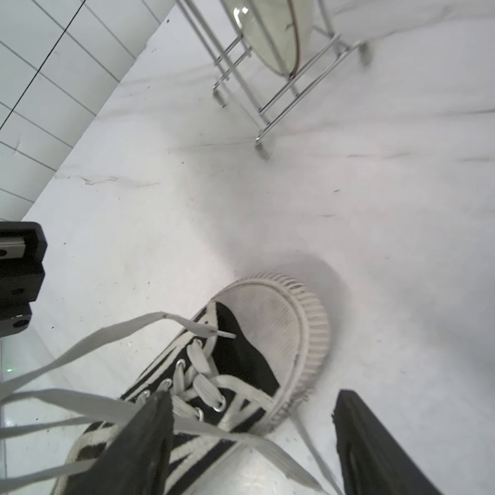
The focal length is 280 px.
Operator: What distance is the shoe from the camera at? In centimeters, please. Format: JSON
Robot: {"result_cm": 17.2}
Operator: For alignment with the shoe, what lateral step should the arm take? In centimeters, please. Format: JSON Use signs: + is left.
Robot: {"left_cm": 1.2}
